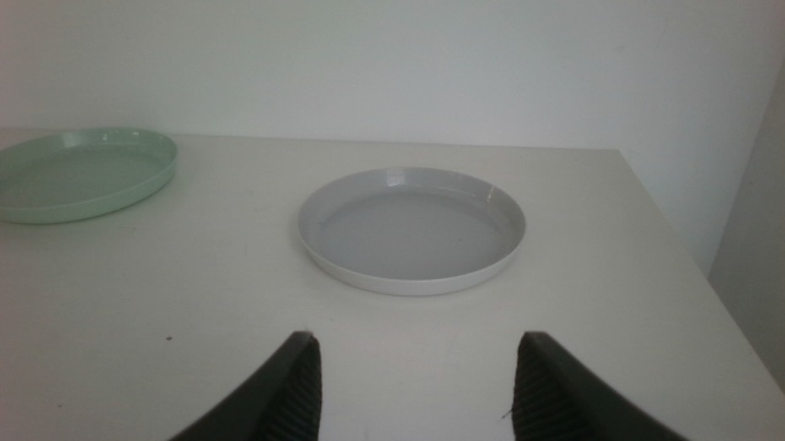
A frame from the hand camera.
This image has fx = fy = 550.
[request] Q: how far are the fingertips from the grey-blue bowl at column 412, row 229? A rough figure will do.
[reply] 352 millimeters
